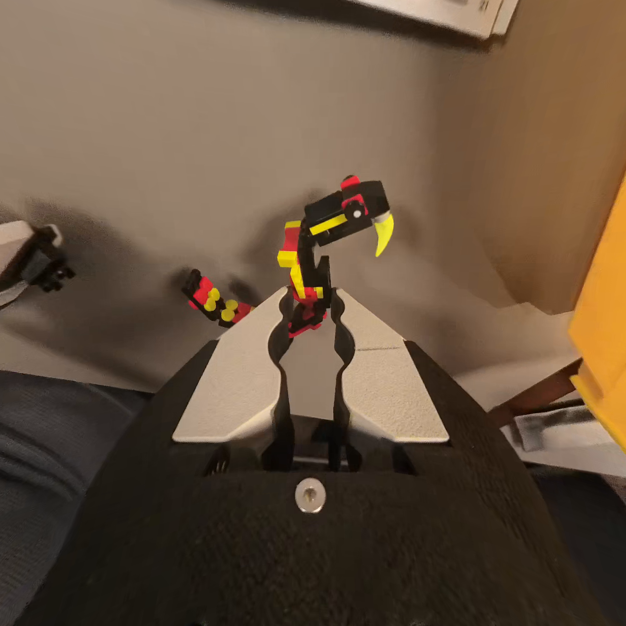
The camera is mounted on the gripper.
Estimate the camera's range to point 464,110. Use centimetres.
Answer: Approx. 11.2 centimetres
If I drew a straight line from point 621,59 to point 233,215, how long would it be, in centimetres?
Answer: Approx. 17.4 centimetres
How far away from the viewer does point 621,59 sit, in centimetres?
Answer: Approx. 10.0 centimetres
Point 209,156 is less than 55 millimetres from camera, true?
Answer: No
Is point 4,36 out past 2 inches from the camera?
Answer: Yes
